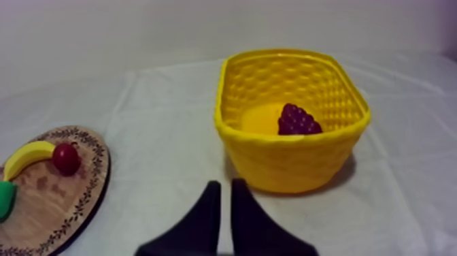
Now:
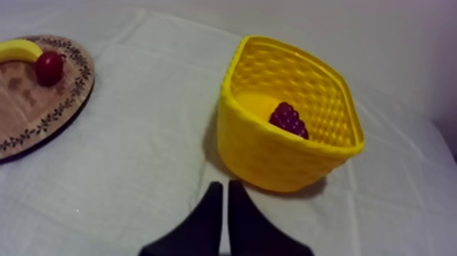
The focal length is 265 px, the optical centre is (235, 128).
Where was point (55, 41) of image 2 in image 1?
[63, 131]
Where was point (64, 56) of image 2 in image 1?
[76, 143]
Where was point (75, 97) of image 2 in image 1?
[98, 176]
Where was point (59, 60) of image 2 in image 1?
[72, 149]
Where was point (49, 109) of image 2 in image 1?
[79, 194]
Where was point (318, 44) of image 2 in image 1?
[302, 33]
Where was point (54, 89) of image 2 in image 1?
[78, 175]
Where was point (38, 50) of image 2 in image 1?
[50, 146]
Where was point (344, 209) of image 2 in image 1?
[382, 180]
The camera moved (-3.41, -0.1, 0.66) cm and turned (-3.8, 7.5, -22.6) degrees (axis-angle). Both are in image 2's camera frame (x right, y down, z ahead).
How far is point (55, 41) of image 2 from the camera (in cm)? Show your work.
Match in image 1: (63, 131)
Lens distortion: too large to triangulate
Depth ≈ 38.9 cm
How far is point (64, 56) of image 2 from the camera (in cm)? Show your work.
Match in image 1: (76, 143)
Lens distortion: too large to triangulate
Depth ≈ 36.4 cm
